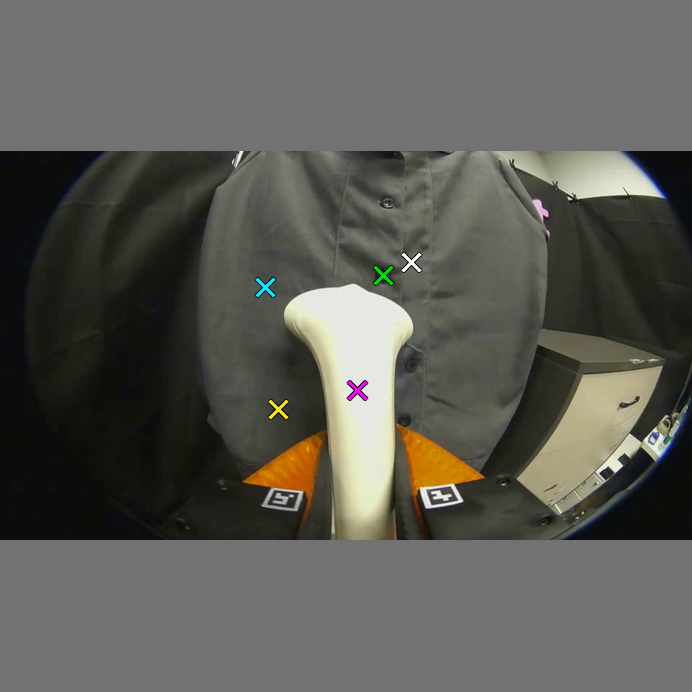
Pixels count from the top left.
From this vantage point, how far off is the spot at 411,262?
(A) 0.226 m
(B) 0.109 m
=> A
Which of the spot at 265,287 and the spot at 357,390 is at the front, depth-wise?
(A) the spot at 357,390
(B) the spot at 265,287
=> A
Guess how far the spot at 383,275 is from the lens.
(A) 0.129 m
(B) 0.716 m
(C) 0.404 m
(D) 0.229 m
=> D
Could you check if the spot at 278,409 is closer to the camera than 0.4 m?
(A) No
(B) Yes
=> B
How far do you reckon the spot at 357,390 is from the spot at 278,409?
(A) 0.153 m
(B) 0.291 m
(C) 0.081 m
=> A
